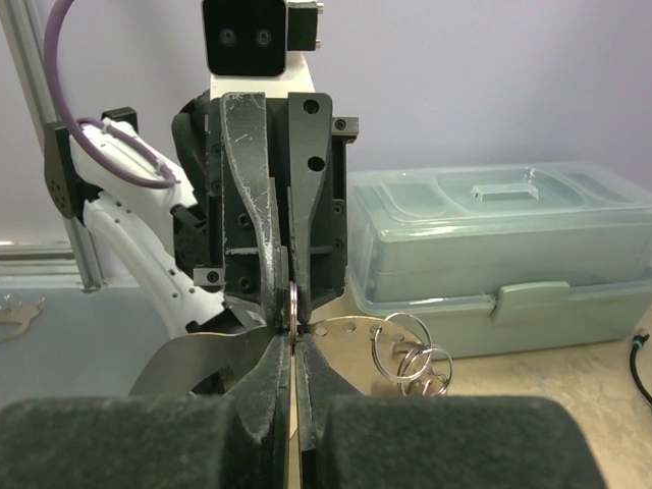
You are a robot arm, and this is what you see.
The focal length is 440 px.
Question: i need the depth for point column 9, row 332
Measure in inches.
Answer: 24.6 in

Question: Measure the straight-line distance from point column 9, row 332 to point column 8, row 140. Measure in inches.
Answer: 13.8 in

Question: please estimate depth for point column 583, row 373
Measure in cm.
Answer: 61.3 cm

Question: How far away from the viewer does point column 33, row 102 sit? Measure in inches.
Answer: 22.5 in

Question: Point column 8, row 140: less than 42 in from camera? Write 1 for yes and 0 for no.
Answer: 1

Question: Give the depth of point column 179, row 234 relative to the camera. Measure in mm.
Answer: 360 mm

